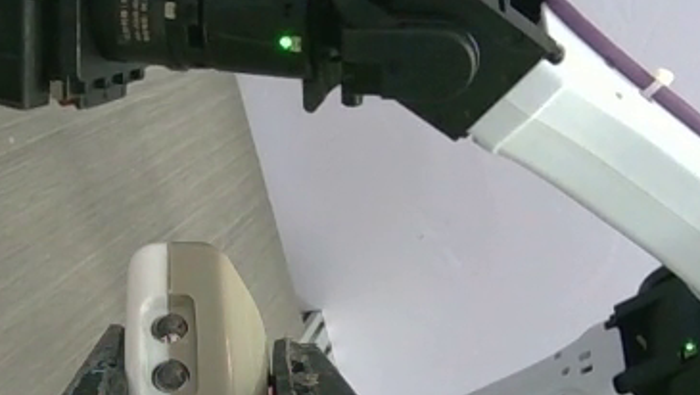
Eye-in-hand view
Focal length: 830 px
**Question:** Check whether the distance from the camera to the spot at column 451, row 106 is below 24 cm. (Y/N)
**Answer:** N

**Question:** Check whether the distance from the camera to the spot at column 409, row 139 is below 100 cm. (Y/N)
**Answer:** Y

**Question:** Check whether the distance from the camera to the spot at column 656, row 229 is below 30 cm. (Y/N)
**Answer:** N

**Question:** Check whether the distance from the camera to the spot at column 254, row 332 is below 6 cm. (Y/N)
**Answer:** N

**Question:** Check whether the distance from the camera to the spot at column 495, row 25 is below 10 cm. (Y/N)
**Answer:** N

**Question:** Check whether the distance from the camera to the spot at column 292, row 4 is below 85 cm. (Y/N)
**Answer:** Y

